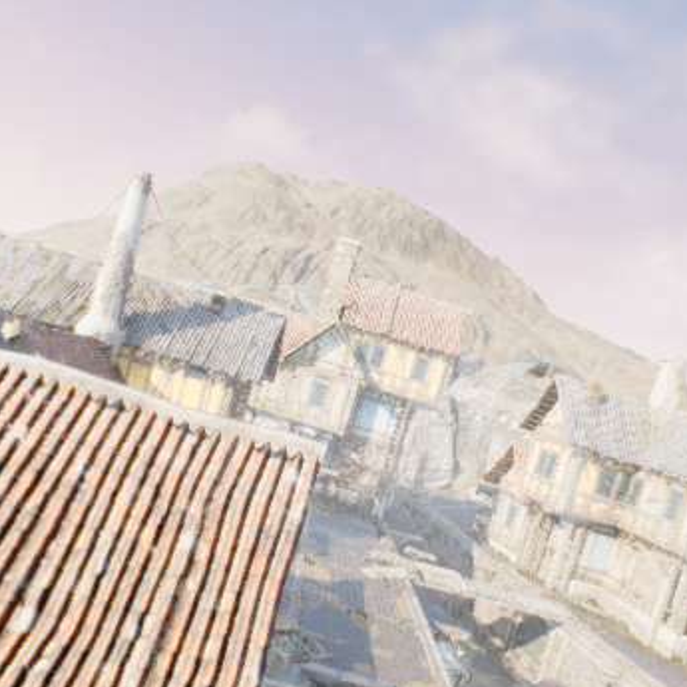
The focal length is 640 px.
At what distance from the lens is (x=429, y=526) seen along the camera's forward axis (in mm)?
41361

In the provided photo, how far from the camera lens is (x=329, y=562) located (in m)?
23.8

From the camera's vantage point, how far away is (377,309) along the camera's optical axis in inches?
1446

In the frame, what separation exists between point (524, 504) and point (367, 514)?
8440mm

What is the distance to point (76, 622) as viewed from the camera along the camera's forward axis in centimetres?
512

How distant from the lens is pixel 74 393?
691 centimetres

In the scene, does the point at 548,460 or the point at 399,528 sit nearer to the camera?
the point at 548,460

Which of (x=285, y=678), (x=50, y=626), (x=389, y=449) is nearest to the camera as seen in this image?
(x=50, y=626)

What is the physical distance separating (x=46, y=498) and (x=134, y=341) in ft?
62.4

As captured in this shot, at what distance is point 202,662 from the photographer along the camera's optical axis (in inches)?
203

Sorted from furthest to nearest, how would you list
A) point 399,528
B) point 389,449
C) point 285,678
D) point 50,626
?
point 399,528 → point 389,449 → point 285,678 → point 50,626

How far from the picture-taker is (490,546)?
1432 inches

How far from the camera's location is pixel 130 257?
942 inches

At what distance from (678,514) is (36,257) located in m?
28.4

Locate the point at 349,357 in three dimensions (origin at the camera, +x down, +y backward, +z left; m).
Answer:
(1.00, -35.40, -0.33)

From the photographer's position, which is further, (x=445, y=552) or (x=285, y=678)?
(x=445, y=552)

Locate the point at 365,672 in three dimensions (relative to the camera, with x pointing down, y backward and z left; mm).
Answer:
(8339, -15245, -558)

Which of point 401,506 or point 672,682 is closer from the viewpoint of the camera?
point 672,682

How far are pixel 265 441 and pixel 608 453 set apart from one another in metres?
25.2

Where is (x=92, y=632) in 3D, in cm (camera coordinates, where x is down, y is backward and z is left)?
(245, -509, 211)

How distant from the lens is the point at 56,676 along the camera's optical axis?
190 inches

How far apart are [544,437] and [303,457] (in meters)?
26.6

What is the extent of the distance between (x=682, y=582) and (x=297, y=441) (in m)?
24.5
